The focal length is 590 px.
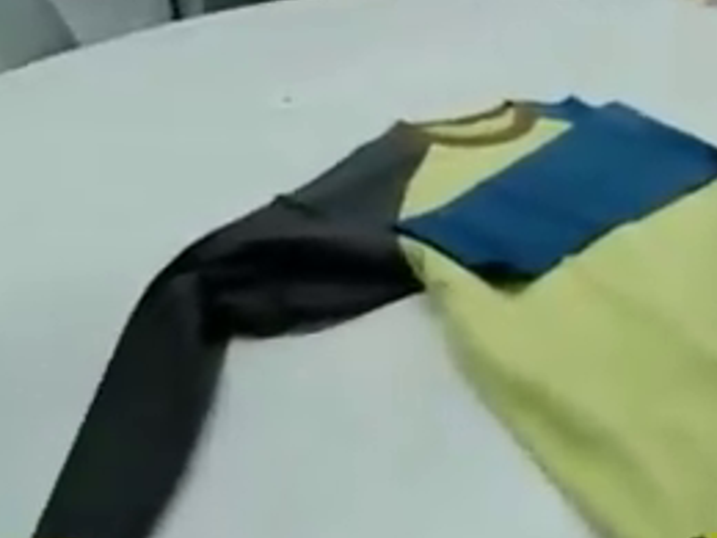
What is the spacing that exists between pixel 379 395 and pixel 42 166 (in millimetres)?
436

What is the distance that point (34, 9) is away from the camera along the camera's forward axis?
1.710 meters

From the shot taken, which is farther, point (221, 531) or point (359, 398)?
point (359, 398)

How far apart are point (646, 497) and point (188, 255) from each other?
0.279m

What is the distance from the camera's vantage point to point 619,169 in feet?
1.359

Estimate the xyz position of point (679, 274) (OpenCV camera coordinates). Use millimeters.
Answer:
(191, 2, 311)

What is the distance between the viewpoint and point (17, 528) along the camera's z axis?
20.5 cm

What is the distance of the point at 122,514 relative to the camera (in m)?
0.211

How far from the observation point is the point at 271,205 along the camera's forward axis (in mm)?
398

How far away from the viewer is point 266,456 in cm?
23.6

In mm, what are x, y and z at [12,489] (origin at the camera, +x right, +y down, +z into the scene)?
(-161, 99, 221)

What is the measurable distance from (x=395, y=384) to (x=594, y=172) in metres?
0.251

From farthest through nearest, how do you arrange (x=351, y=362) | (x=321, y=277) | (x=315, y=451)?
(x=321, y=277), (x=351, y=362), (x=315, y=451)

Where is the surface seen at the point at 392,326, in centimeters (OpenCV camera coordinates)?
(1.7, 2.9, 29.6)

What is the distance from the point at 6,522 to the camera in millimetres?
207

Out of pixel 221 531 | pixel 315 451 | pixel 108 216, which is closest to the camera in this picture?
pixel 221 531

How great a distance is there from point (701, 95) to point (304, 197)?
0.494 meters

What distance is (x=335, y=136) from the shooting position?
49.3cm

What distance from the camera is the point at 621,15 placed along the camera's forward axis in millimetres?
928

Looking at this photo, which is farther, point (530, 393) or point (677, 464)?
point (530, 393)

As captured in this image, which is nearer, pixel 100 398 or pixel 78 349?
pixel 100 398

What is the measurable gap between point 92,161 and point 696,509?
532 mm

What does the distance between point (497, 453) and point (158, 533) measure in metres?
0.142
